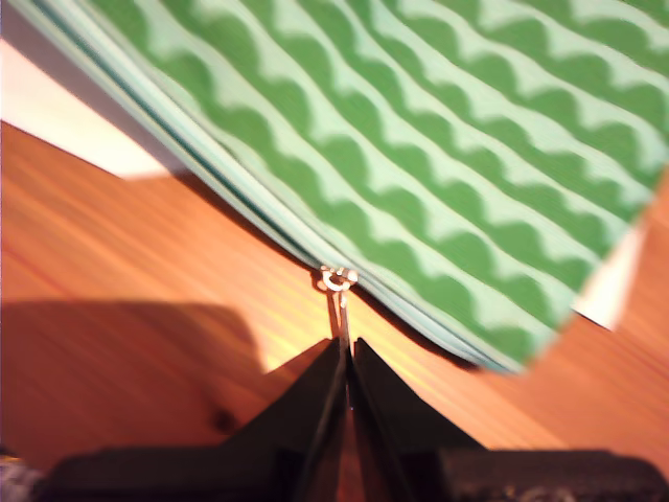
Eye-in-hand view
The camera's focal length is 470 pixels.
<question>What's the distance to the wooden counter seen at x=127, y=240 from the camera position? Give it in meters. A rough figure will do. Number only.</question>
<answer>0.14</answer>
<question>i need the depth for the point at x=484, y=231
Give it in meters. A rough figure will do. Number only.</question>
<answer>0.14</answer>
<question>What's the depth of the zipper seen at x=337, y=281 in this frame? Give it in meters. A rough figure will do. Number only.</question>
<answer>0.14</answer>
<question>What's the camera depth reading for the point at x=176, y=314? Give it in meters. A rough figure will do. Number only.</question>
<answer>0.13</answer>
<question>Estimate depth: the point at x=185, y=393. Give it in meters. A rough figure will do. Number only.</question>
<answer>0.13</answer>
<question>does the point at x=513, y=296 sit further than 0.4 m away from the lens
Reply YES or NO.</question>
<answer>NO</answer>
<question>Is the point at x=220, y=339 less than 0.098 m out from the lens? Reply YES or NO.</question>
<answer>NO</answer>
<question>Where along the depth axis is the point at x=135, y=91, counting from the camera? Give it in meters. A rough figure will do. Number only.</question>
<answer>0.12</answer>
